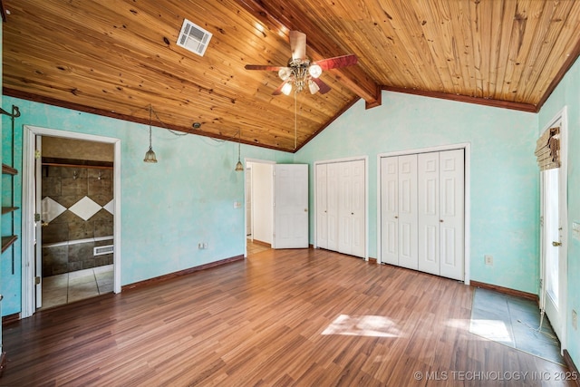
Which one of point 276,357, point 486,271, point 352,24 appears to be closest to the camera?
point 276,357

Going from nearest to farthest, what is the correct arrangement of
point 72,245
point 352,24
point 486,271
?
1. point 352,24
2. point 486,271
3. point 72,245

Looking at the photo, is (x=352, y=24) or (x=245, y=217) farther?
(x=245, y=217)

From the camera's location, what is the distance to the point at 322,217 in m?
5.16

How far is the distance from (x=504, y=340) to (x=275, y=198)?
4.06m

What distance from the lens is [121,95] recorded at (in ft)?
9.17

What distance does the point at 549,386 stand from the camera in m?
1.58

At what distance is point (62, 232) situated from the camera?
376cm

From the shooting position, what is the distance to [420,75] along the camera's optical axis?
3.10m

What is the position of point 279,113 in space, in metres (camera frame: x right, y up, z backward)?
(-0.19, 1.47, -4.14)

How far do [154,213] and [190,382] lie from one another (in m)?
2.46

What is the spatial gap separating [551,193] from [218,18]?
12.8 ft

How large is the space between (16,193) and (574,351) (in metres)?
5.26

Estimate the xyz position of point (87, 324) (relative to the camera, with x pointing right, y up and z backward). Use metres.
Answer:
(-2.13, -1.37, -2.37)

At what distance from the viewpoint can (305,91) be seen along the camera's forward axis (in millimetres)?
3781

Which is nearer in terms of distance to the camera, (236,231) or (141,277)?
(141,277)

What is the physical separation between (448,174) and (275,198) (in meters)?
3.29

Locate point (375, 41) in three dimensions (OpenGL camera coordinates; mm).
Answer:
(942, 1674, -2471)

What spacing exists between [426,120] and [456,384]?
3413 millimetres

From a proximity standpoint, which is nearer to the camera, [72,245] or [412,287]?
[412,287]

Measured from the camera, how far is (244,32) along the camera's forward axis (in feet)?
8.02

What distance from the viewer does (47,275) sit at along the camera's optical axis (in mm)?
3543

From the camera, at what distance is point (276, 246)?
521cm
